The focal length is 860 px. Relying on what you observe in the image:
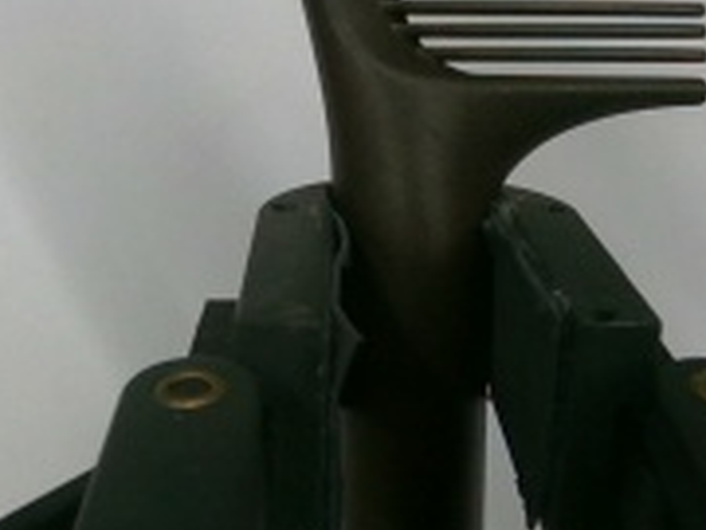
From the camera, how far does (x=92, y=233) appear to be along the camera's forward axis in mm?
189

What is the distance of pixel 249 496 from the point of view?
0.187 feet

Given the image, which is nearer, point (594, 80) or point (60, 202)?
point (594, 80)

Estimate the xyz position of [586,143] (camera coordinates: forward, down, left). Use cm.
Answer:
(20.2, -2.9, -5.5)

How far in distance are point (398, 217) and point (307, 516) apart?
2.7 cm

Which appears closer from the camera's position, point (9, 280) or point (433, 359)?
point (433, 359)

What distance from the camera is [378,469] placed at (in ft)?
0.273

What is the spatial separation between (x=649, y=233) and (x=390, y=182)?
5.27 inches

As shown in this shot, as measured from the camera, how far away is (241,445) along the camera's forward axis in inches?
2.38

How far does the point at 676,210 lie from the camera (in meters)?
0.198

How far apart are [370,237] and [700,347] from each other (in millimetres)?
133

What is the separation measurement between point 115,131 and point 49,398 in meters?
0.062

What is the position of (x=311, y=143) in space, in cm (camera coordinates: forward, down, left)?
(19.8, -2.9, 1.0)

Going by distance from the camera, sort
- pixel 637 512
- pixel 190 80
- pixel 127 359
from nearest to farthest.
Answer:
1. pixel 637 512
2. pixel 127 359
3. pixel 190 80

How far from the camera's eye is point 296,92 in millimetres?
202

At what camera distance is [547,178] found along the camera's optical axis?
198mm

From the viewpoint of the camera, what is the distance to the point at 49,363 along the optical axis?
0.589ft

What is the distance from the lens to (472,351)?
3.24 inches

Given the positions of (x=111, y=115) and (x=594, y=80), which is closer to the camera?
(x=594, y=80)

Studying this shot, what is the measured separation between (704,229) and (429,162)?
141 mm

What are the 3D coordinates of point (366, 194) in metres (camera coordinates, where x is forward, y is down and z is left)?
(0.080, -0.007, -0.001)

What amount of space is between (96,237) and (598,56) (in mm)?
136

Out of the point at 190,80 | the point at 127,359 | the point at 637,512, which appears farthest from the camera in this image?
the point at 190,80
